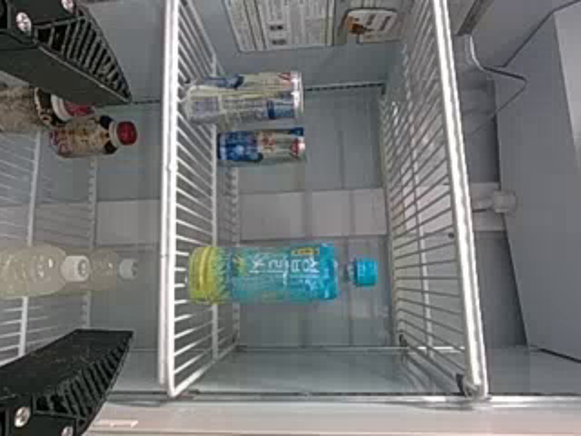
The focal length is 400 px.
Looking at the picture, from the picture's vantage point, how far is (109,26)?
20.84 inches

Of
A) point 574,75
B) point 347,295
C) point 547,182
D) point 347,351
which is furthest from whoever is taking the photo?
point 347,295

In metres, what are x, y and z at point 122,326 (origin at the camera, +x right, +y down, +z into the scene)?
(-0.314, 0.202, 0.722)

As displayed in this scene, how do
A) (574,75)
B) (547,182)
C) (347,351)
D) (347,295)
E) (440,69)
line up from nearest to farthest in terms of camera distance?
1. (440,69)
2. (574,75)
3. (547,182)
4. (347,351)
5. (347,295)

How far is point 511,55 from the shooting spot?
0.65 meters

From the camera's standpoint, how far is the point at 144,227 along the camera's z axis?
73.6 centimetres

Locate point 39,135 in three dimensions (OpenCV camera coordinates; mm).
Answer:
(-389, -128, 590)

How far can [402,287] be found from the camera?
667 millimetres

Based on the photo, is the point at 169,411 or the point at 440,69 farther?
the point at 440,69

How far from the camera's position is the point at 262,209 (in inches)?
28.49

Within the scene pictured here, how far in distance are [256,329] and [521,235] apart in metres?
0.47

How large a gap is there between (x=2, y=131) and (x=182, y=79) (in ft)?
0.85

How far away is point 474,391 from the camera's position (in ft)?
1.18

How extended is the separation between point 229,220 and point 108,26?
0.35 m

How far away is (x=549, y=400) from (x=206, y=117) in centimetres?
43.9

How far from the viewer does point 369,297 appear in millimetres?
719

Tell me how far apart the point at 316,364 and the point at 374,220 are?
275mm

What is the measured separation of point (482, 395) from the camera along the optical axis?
356mm

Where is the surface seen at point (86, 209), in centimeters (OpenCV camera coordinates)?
(-39.2, -1.6, 73.8)

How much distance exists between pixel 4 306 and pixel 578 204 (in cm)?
78.8

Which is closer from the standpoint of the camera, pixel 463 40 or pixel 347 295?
pixel 463 40

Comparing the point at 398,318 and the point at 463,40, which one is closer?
the point at 463,40

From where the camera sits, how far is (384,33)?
22.52 inches
